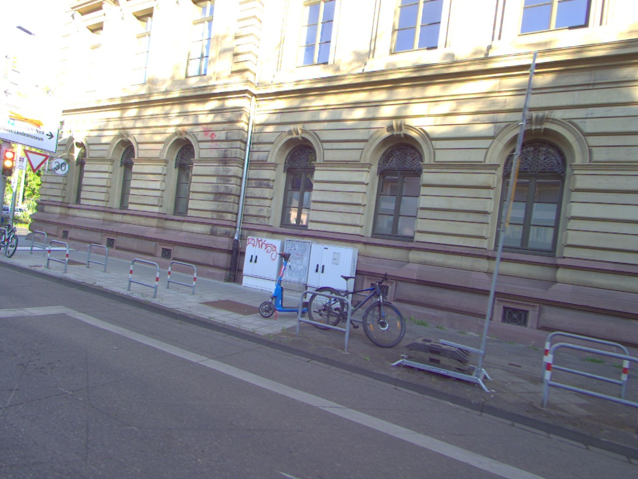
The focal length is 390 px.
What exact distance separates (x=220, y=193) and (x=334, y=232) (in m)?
3.97

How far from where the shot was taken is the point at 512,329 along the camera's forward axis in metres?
8.28

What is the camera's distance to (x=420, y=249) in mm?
9410

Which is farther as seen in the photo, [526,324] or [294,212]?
[294,212]

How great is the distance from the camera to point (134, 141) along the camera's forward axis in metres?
14.3

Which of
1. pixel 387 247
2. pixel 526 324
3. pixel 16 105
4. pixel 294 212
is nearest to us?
pixel 526 324

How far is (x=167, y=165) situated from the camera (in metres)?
13.6

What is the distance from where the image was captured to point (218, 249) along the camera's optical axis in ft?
38.7

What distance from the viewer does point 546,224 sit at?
8884mm

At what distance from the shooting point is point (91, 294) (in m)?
8.10

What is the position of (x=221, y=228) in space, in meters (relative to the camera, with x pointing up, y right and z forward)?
(0.34, -3.02, 11.98)

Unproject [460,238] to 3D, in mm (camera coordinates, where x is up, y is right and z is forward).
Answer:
(24, 3193, 9080)

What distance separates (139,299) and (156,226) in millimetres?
6221

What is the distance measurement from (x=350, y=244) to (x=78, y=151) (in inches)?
528

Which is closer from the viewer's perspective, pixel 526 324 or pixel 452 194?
pixel 526 324

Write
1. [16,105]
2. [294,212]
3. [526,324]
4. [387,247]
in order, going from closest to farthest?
[526,324], [387,247], [294,212], [16,105]

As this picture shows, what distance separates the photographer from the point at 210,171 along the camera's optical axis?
12.3 m

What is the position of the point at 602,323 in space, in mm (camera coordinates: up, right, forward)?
(-1508, 5301, 7597)

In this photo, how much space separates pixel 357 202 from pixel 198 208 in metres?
5.36

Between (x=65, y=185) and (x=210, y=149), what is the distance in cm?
848

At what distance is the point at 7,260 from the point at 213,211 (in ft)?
19.2

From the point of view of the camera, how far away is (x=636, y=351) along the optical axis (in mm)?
7375

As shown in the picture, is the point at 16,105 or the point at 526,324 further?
the point at 16,105
